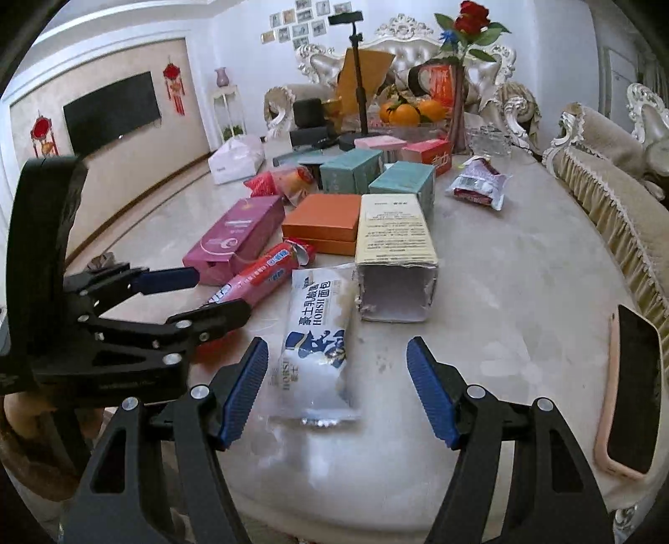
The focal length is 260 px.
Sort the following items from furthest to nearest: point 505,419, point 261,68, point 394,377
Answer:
1. point 261,68
2. point 394,377
3. point 505,419

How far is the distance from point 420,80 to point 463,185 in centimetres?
160.1

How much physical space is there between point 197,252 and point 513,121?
1476 mm

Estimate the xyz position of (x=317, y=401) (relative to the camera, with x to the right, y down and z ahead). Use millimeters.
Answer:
(-10, 61, 113)

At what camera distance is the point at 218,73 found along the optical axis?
2.390 m

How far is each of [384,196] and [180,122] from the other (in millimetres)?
3659

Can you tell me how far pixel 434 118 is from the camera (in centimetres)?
51.8

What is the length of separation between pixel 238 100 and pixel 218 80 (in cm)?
46.0

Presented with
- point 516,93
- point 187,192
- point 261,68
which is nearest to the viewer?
point 187,192

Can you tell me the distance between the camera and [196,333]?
115mm

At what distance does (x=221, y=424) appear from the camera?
61mm

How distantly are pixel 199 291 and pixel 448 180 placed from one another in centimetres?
35.5

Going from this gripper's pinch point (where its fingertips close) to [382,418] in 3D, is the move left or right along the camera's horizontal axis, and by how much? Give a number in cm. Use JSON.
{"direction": "right", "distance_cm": 2.2}

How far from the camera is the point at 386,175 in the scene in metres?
0.239

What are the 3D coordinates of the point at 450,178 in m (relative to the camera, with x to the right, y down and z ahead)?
(0.172, -0.147, 0.347)

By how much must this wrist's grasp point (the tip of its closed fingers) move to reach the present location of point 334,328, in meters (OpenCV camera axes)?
(-0.003, -0.007, 0.010)

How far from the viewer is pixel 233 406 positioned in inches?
2.75

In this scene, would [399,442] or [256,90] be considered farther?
[256,90]

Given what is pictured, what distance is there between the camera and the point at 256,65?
2.349 meters

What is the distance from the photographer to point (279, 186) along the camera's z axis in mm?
300

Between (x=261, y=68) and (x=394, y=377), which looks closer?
(x=394, y=377)

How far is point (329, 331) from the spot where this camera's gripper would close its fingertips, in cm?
1.2

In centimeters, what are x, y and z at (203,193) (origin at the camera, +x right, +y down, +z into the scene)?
(-25.6, -15.3, 42.3)

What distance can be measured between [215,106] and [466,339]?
392.1 cm

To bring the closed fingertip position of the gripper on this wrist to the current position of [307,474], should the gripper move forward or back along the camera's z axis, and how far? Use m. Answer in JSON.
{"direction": "back", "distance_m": 0.030}

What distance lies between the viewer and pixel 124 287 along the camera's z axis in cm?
13.2

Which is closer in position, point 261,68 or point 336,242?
point 336,242
